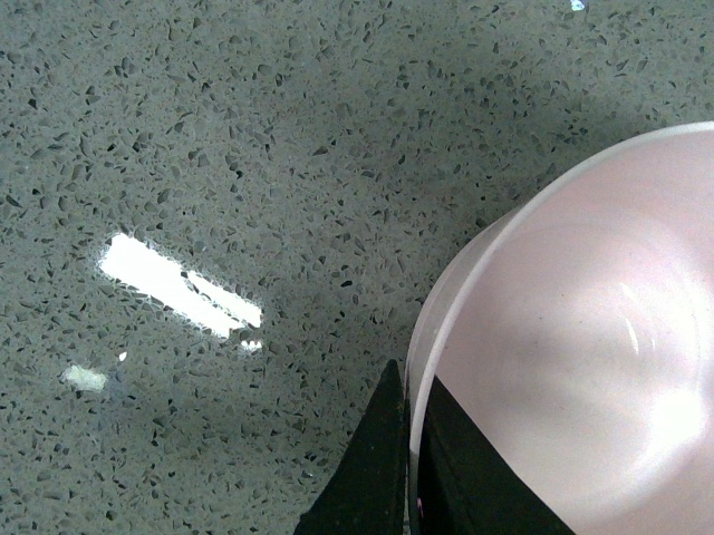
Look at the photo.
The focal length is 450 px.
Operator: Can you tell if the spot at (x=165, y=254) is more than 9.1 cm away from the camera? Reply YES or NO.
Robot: YES
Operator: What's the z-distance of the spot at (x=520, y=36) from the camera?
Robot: around 12.3 cm
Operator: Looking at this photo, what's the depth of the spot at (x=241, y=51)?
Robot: around 11.5 cm
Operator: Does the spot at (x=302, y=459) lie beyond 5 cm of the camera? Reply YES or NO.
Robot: YES
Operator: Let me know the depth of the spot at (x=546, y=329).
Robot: around 12.8 cm
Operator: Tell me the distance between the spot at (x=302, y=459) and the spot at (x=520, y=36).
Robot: around 13.3 cm
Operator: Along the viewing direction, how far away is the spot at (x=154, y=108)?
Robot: around 11.4 cm
